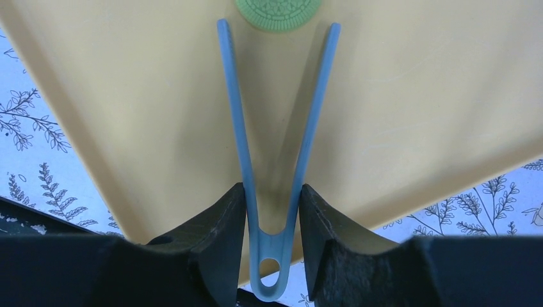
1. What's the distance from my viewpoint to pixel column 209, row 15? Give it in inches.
Approximately 5.4 inches.
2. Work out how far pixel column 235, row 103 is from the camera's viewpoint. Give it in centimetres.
I'd estimate 14.1 centimetres.
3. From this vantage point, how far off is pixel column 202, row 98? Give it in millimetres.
Depth: 145 millimetres.
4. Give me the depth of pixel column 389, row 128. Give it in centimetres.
I'd estimate 14.8 centimetres.
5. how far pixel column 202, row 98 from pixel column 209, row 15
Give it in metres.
Roughly 0.042 metres in a straight line.
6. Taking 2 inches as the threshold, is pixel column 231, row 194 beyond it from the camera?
yep
